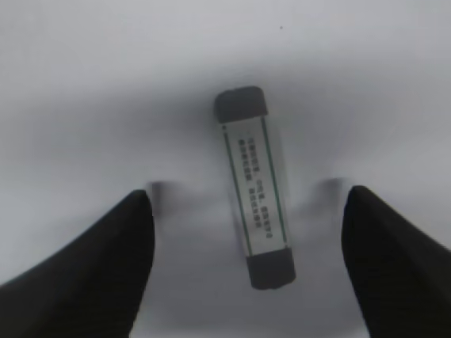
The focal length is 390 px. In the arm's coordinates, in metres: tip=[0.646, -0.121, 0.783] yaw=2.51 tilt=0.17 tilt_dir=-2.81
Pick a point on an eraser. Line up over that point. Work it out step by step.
Eraser: at (255, 207)
Where the gripper would land: (251, 219)
Gap right in the image ~ 0.001 m
Gap up in the image ~ 0.004 m
Image right, in the arm's axes = (cos(yaw), sin(yaw)) = (cos(2.51), sin(2.51)) = (-0.807, 0.590)
Image up, in the arm's axes = (-sin(yaw), cos(yaw)) = (-0.590, -0.807)
Move = gap right * image right + gap up * image up = 0.001 * (-0.807, 0.590) + 0.004 * (-0.590, -0.807) = (-0.003, -0.003) m
Target = tip + move = (0.646, -0.121) + (-0.003, -0.003) = (0.643, -0.124) m
Distance to move = sqrt((-0.003)**2 + (-0.003)**2) = 0.004 m
Lined up before moving (within 0.02 m)? 0.004 < 0.02, so yes
